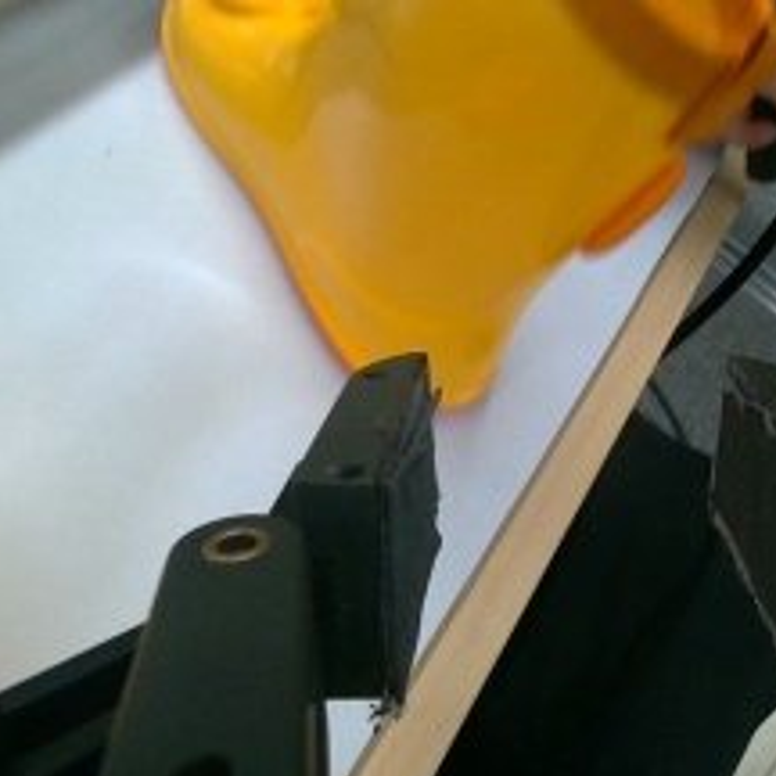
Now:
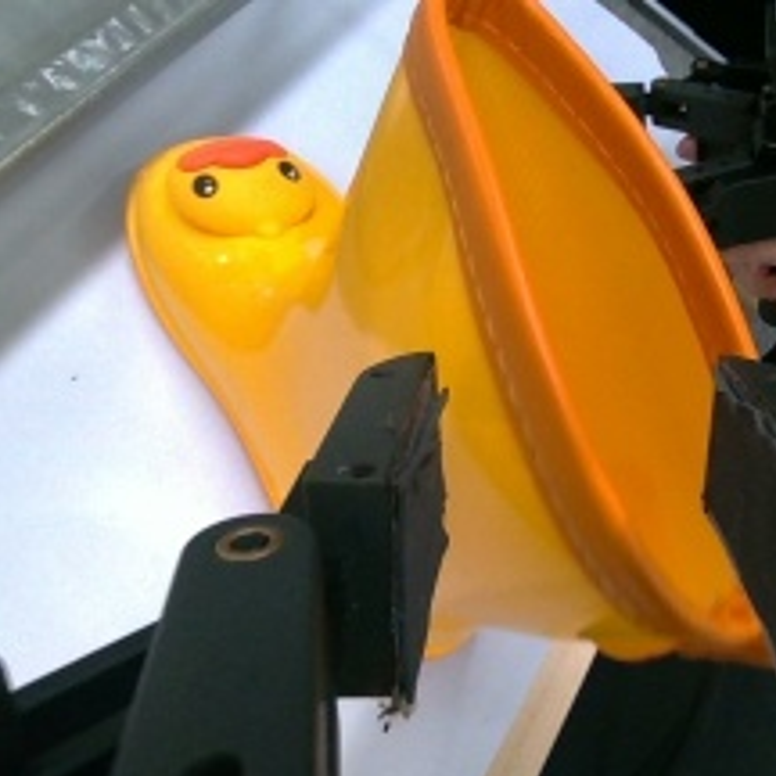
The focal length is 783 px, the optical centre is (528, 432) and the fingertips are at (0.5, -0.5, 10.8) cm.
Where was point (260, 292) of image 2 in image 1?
[281, 60]
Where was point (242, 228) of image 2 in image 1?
[266, 5]
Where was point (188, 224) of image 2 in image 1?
[216, 5]
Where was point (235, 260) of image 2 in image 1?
[259, 33]
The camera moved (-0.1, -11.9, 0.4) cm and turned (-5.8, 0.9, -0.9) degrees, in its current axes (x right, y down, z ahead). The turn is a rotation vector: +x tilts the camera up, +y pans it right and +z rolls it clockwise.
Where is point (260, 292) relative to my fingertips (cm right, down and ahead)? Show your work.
Match in image 1: (281, 60)
Lens distortion: small
With the camera's turn undone = (281, 60) rotated by (5.8, -0.9, 0.9) degrees = (260, -49)
Parallax in y = -49 - 292 = -341 px
Pixels from centre = -49 - 432 = -481 px
Depth = (focal length · move down - pixels from centre · move ahead) / parallax = (783 · (-11.9) - (-481) · 0.4) / (-341) = (-9317.7 - (-192.4)) / (-341) = -9125.3 / (-341) = 26.8 cm
Right of the camera = (x - centre x) · depth / focal length = (260 - 528) · 26.8 / 783 = -9.2 cm
Down from the camera = (y - centre y) · depth / focal length = (292 - 432) · 26.8 / 783 = -4.8 cm
From the fingertips = (right, down, depth) - fingertips = (-9.2, -4.8, 26.8) - (0.5, -0.5, 10.8) = (-9.7, -4.3, 16.0) cm
Would the fingertips close on that exact spot? no
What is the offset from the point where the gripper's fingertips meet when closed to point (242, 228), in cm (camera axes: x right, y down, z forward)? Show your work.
Match in image 1: (266, 5)
Lens distortion: small
With the camera's turn undone = (266, 5) rotated by (5.8, -0.9, 0.9) degrees = (243, -112)
Parallax in y = -112 - 228 = -340 px
Pixels from centre = -112 - 432 = -544 px
Depth = (focal length · move down - pixels from centre · move ahead) / parallax = (783 · (-11.9) - (-544) · 0.4) / (-340) = (-9317.7 - (-217.6)) / (-340) = -9100.1 / (-340) = 26.8 cm
Right of the camera = (x - centre x) · depth / focal length = (242 - 528) · 26.8 / 783 = -9.8 cm
Down from the camera = (y - centre y) · depth / focal length = (228 - 432) · 26.8 / 783 = -7.0 cm
From the fingertips = (right, down, depth) - fingertips = (-9.8, -7.0, 26.8) - (0.5, -0.5, 10.8) = (-10.3, -6.5, 16.0) cm
Would the fingertips close on that exact spot? no
